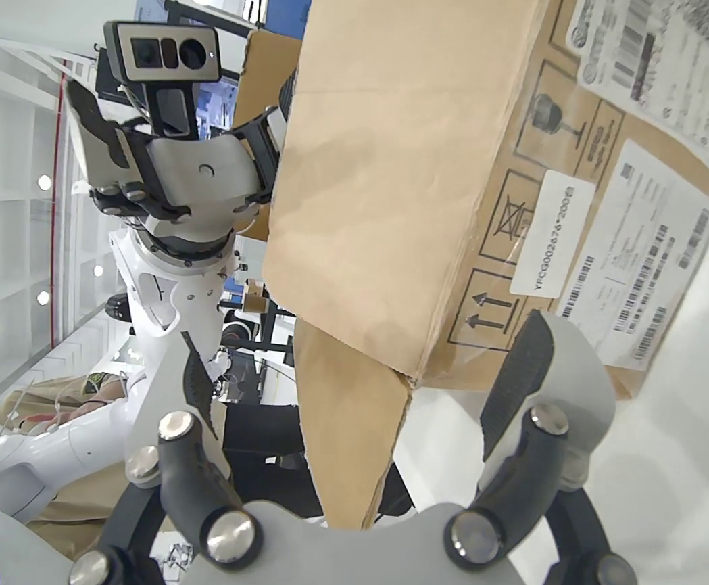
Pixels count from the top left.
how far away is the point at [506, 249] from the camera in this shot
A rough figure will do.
That's 6 inches.
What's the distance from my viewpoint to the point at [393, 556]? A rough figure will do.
Roughly 2 inches from the viewpoint.
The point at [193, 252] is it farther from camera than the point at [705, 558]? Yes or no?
Yes
